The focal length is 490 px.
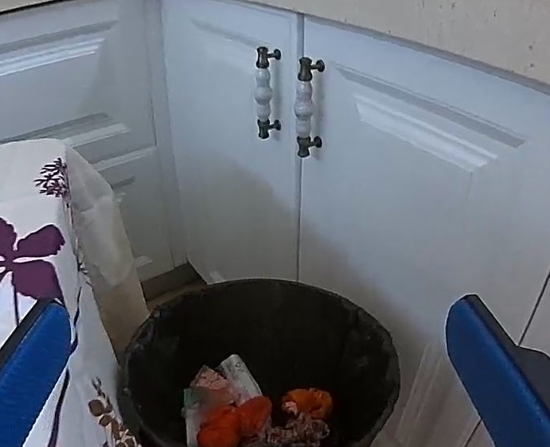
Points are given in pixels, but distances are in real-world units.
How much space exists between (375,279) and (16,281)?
40.5 centimetres

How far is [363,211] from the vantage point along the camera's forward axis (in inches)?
21.98

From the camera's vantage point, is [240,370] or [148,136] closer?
[240,370]

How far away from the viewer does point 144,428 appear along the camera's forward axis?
1.324 ft

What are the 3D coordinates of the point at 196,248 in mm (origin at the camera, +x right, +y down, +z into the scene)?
(-172, 56, 1070)

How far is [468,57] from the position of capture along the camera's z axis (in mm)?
365

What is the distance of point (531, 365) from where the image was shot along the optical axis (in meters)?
0.087

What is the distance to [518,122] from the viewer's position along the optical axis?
1.159 feet

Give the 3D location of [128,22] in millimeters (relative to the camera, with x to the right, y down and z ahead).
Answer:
(-261, -354, 795)

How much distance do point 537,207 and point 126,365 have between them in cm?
41.0

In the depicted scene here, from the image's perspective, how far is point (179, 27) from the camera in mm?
775

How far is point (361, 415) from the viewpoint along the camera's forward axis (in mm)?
518

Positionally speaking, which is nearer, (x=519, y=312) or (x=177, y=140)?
(x=519, y=312)

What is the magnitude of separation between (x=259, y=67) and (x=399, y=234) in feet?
0.835

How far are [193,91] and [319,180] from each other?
0.334 m

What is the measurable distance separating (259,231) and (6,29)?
0.536m

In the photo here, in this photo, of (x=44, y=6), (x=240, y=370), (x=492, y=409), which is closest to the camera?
(x=492, y=409)

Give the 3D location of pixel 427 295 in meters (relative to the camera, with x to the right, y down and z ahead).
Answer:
(0.165, 0.081, 0.515)

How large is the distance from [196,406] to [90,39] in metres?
0.623

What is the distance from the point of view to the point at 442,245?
0.473m

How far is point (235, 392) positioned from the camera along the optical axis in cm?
57.8

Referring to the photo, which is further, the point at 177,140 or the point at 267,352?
the point at 177,140

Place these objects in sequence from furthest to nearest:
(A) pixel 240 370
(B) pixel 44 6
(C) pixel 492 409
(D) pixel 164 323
(B) pixel 44 6 → (A) pixel 240 370 → (D) pixel 164 323 → (C) pixel 492 409
